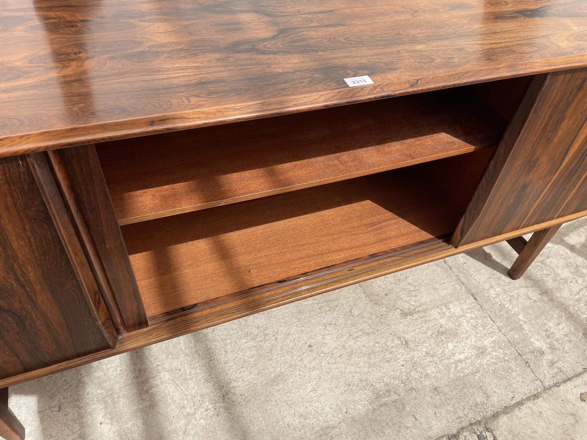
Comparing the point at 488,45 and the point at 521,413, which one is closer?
the point at 488,45

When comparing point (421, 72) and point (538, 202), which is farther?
point (538, 202)

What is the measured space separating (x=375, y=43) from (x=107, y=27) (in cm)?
47

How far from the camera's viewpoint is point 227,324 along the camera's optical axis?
1283 mm

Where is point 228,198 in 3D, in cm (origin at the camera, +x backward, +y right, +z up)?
(-84, -12, 4)

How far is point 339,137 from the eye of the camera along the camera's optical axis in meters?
0.97

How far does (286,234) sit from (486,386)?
2.11 feet

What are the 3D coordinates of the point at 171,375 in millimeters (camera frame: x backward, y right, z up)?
(-1175, -305, -390)

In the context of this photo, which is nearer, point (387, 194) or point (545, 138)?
point (545, 138)

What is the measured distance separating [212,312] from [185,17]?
59 cm

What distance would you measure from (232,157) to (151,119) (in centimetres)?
29

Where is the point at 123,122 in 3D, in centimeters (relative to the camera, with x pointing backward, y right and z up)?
(-62, -23, 13)

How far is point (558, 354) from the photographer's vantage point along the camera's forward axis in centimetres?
127

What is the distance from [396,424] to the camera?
3.65ft

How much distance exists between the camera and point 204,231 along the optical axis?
1.14 metres

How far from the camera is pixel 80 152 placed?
656 millimetres

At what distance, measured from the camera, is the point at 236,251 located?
1.11 m

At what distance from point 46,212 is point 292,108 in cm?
38

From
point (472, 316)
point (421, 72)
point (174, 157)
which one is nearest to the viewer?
point (421, 72)

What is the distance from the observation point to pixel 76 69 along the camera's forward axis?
0.71m

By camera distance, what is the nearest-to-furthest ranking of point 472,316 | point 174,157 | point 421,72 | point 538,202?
point 421,72 < point 174,157 < point 538,202 < point 472,316

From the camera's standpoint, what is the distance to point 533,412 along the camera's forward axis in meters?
1.16

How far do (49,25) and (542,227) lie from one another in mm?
1200
